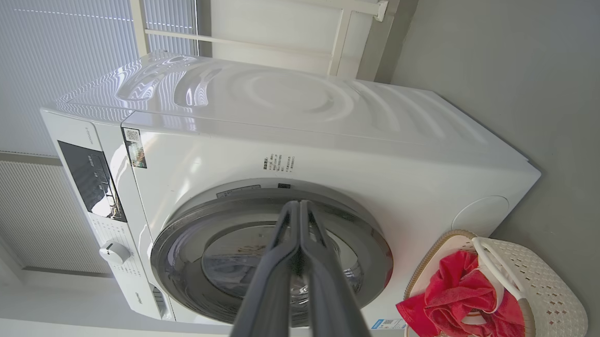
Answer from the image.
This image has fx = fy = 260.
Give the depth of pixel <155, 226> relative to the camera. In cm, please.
about 47.8 cm
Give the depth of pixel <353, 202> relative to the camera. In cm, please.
about 44.5 cm
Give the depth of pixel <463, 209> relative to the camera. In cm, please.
about 48.7 cm
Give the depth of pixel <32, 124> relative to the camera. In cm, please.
about 138.5 cm
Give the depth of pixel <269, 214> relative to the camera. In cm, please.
about 42.6 cm
